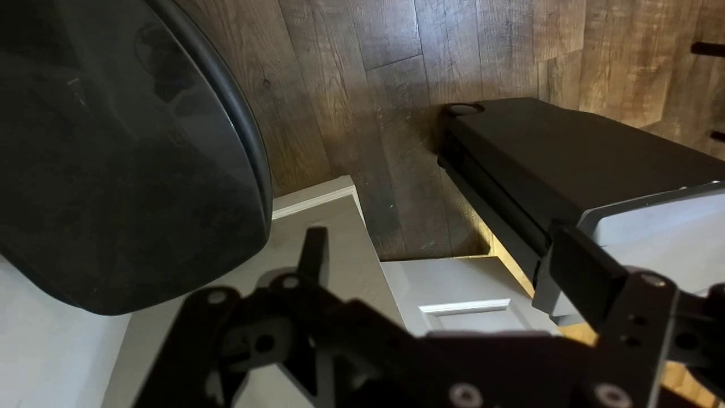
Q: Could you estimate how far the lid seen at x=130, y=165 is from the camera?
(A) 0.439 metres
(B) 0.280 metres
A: A
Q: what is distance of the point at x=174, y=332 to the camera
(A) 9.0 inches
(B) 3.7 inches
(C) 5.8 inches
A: B
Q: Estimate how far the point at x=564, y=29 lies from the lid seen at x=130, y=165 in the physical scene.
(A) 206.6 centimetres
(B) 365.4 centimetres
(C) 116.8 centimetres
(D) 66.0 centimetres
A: C
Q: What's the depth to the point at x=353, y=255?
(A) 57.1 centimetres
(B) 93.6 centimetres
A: B
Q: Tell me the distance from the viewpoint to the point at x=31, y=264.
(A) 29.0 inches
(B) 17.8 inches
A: B
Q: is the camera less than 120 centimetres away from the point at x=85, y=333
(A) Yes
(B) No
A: A
